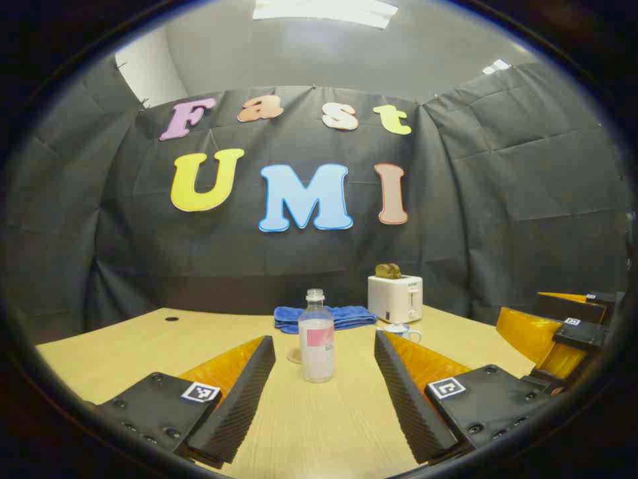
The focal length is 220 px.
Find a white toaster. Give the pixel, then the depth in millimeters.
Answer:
[395,299], 641 millimeters

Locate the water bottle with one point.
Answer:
(317, 338)

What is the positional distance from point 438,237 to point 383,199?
13.15 inches

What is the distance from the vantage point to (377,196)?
885 millimetres

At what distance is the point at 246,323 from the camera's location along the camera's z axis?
2.279 ft

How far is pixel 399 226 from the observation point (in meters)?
0.879

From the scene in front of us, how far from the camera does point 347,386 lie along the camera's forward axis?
0.297 meters

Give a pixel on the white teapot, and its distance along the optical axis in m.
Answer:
(403, 331), 0.419 m

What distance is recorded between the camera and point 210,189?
0.855 m

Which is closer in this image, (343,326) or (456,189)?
(343,326)

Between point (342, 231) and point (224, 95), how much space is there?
3.851ft

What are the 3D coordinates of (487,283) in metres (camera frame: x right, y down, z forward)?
(0.714, 0.202, 0.672)

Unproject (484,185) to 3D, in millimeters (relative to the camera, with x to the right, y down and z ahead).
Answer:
(758, -290, 728)

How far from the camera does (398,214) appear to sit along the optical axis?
88.4 centimetres

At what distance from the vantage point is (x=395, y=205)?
88.6 centimetres

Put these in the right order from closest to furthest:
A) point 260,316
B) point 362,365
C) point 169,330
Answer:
point 362,365 → point 169,330 → point 260,316

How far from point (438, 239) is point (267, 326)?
84.6cm

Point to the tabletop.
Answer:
[110, 350]

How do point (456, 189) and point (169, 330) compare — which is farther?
point (456, 189)

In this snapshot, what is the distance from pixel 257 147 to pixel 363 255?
2.418 feet

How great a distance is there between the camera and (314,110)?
36.22 inches

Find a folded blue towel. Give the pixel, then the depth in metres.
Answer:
(349, 316), 0.689 metres

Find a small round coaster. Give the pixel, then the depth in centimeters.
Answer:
[293, 356], 44.2 centimeters
